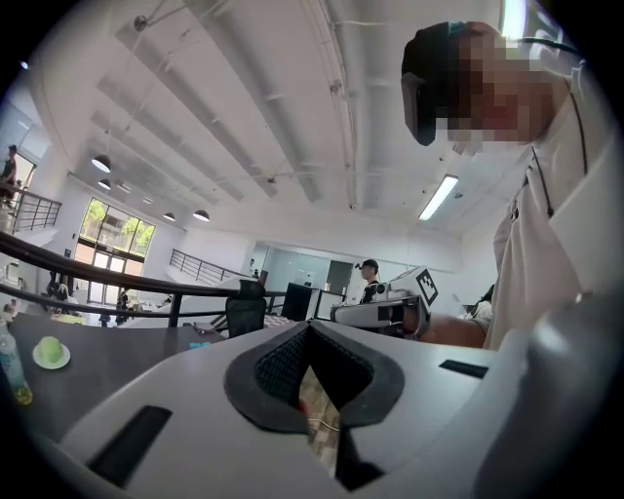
In terms of distance to the camera, between the surface at [322, 139] and the surface at [331, 220] the larger belongs to the surface at [331, 220].
Checking the surface at [330, 152] against the surface at [410, 298], the one with less depth is the surface at [410, 298].
The camera depth at the surface at [380, 189] is 2.69 m.
The surface at [372, 352] is at a depth of 0.06 m.
Along the camera's viewing axis, the surface at [413, 242] is 3.00 m out.
